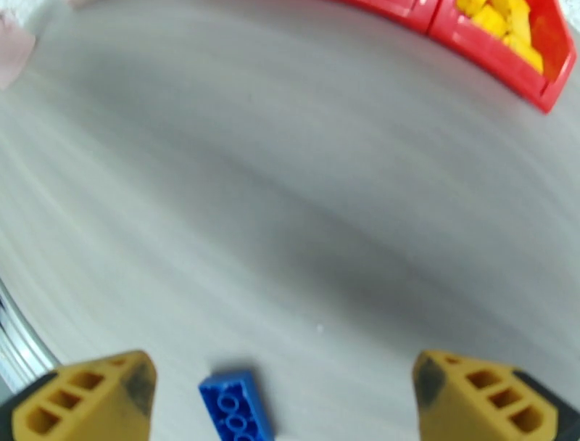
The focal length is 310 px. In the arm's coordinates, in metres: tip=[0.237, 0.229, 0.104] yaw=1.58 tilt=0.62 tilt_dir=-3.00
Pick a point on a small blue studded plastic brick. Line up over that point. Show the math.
Small blue studded plastic brick: pixel (230, 395)
Where the gripper would land: (305, 321)
Error right in the picture ≈ -0.045 m
Error up in the picture ≈ -0.047 m
Picture right, in the arm's axes = (cos(yaw), sin(yaw)) = (cos(1.58), sin(1.58)) = (-0.009, 1.000)
Picture up, in the arm's axes = (-sin(yaw), cos(yaw)) = (-1.000, -0.009)
Move = error right × picture right + error up × picture up = -0.045 × (-0.009, 1.000) + (-0.047) × (-1.000, -0.009) = (0.047, -0.045) m
New position = tip + move = (0.237, 0.229) + (0.047, -0.045) = (0.284, 0.184) m
Distance to move = √(0.047² + (-0.045)²) = 0.065 m
Lined up before the move (within 0.02 m)? 0.065 ≥ 0.02, so no
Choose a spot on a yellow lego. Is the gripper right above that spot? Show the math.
Yellow lego: pixel (488, 19)
Where the gripper would land: (305, 321)
Error right in the picture ≈ 0.177 m
Error up in the picture ≈ 0.242 m
Picture right, in the arm's axes = (cos(yaw), sin(yaw)) = (cos(1.58), sin(1.58)) = (-0.009, 1.000)
Picture up, in the arm's axes = (-sin(yaw), cos(yaw)) = (-1.000, -0.009)
Move = error right × picture right + error up × picture up = 0.177 × (-0.009, 1.000) + 0.242 × (-1.000, -0.009) = (-0.244, 0.175) m
New position = tip + move = (0.237, 0.229) + (-0.244, 0.175) = (-0.007, 0.404) m
Distance to move = √((-0.244)² + 0.175²) = 0.300 m
Lined up (within 0.02 m)? 0.300 ≥ 0.02, so no
